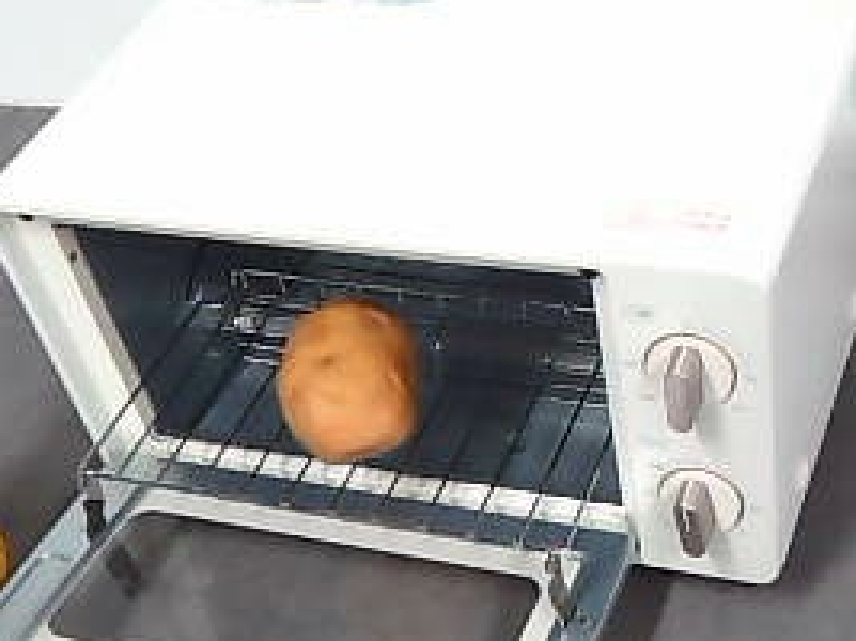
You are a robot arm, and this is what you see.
[INFO] 3D distance between the orange-brown potato at 354,354 and the oven at 617,264: 0.141 m
[INFO] the orange-brown potato width across: 0.063 m
